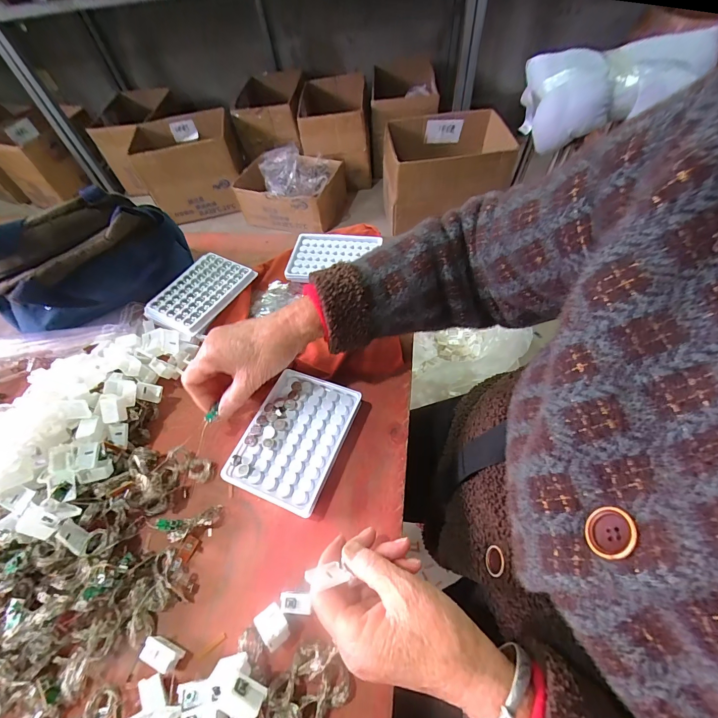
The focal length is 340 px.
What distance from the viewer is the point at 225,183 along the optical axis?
53.16 inches

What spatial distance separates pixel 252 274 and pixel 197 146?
1.061 meters

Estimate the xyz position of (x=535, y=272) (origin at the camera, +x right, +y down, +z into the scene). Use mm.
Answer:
(141, -70, 281)

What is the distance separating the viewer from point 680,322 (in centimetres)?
17.1

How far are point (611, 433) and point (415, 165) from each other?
1.165 m

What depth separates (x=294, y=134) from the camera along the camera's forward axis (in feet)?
4.368

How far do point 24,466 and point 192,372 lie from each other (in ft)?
0.540

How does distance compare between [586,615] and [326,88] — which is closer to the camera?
[586,615]

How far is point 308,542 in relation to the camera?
1.010ft

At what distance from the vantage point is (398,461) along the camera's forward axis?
34.4cm

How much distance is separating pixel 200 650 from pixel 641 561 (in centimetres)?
30.8

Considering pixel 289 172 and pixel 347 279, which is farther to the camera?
pixel 289 172

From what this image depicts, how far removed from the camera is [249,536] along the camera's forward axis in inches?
12.34

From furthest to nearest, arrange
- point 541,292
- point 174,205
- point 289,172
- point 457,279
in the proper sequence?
1. point 174,205
2. point 289,172
3. point 457,279
4. point 541,292

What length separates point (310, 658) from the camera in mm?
255

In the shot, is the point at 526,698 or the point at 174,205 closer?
the point at 526,698

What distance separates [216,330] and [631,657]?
1.165 ft

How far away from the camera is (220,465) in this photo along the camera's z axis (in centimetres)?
34.9

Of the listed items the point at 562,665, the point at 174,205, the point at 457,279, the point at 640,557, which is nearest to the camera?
the point at 640,557

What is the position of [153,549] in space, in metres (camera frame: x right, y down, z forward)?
(-0.188, 0.174, 0.307)

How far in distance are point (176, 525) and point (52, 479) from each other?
0.124m

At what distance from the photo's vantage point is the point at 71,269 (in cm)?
41.3

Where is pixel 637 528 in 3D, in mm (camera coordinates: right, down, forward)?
(125, 76, 158)
